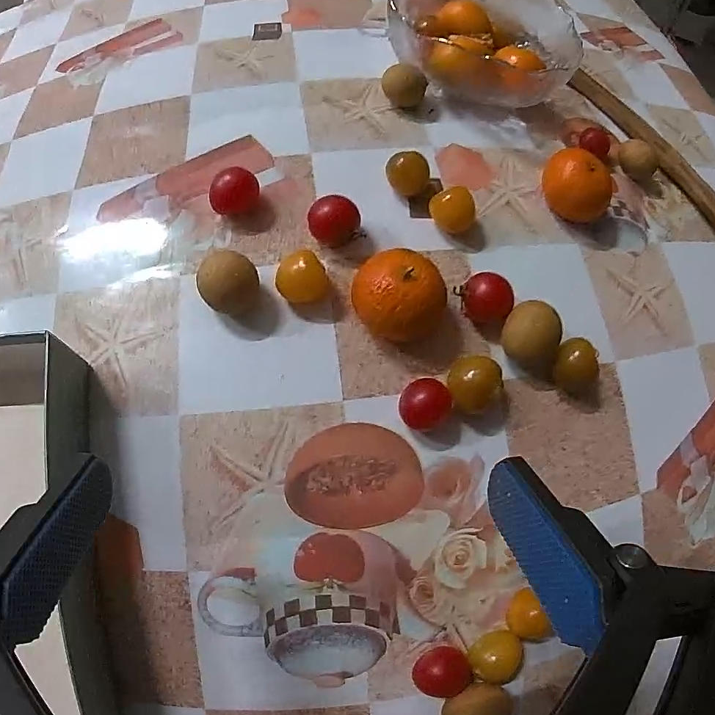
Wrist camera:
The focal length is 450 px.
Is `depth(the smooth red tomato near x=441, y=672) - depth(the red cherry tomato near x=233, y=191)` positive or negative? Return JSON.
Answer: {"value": "negative"}
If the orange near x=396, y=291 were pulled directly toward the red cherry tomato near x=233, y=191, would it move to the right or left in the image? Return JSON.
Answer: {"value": "left"}
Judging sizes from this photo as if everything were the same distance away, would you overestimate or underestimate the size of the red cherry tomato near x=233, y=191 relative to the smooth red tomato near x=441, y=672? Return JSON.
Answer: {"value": "underestimate"}
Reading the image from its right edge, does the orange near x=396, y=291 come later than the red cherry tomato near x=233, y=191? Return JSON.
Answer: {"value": "no"}
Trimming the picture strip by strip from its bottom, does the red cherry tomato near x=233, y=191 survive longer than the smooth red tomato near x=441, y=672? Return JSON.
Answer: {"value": "yes"}
